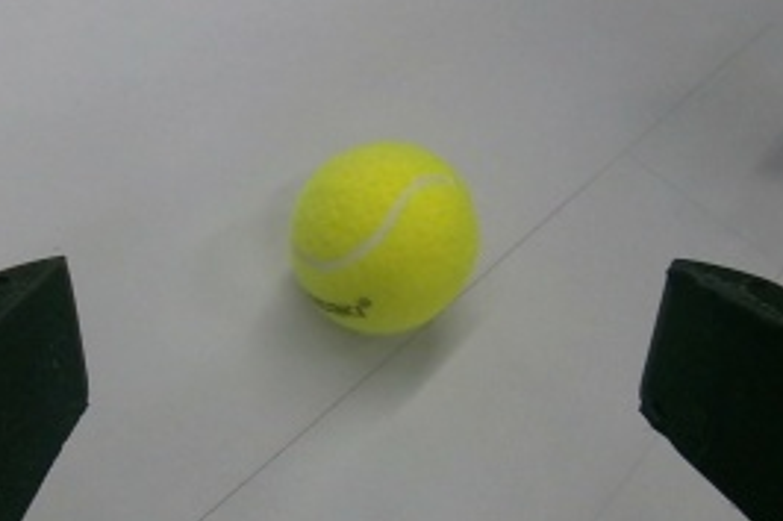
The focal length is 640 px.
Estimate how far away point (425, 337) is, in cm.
24.9
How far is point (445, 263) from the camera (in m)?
0.203
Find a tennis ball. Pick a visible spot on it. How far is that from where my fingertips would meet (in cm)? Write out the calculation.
Where the fingertips would meet: pixel (351, 317), depth ~ 10.8 cm
Tennis ball: pixel (387, 231), depth ~ 19.6 cm
Forward = object depth - fingertip depth = 19.6 - 10.8 = 8.8 cm
Right of the fingertips ~ 1.5 cm
Down from the fingertips ~ -3.0 cm
Straight-line distance = sqrt(forward**2 + right**2 + down**2) = sqrt(8.8**2 + 1.5**2 + (-3.0)**2) = 9.4 cm
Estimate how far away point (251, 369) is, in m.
0.231
